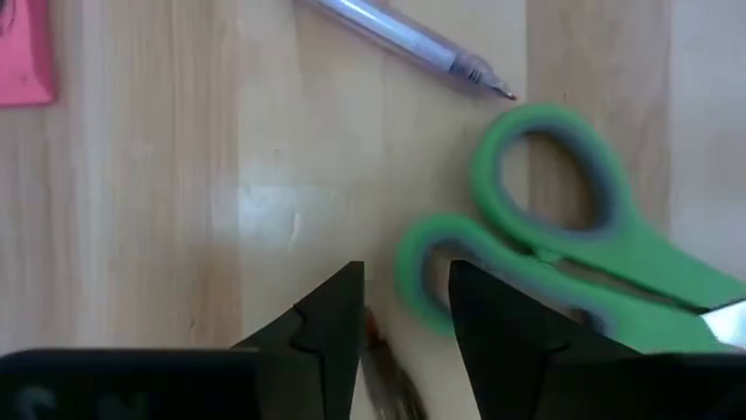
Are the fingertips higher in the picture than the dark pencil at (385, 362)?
yep

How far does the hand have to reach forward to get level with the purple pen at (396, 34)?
2.2 cm

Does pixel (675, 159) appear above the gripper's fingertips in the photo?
yep

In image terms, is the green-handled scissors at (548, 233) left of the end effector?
nope

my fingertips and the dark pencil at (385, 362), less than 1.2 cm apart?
nope

